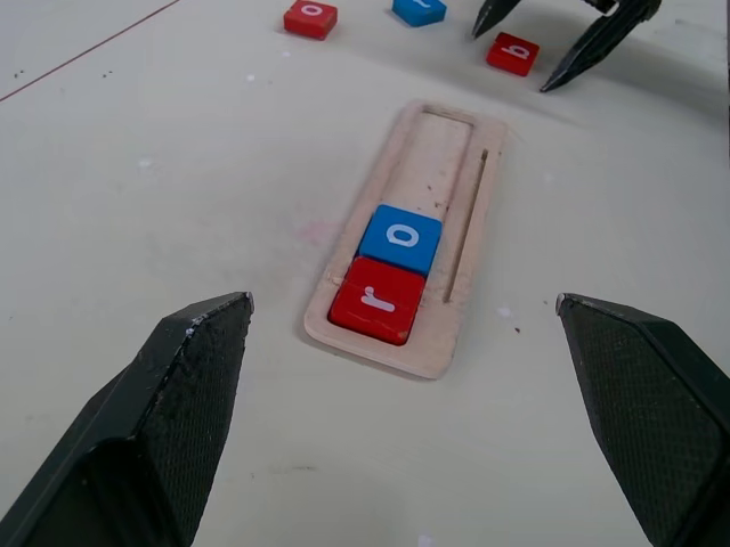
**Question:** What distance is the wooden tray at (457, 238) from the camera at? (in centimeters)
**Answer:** About 20.3 cm

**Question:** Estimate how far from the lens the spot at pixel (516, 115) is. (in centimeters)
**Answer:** About 26.8 cm

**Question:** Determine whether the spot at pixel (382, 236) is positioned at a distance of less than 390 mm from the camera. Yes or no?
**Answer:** Yes

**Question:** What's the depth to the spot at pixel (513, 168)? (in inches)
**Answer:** About 9.4 in

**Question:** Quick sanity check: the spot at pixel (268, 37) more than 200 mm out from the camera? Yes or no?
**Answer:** Yes

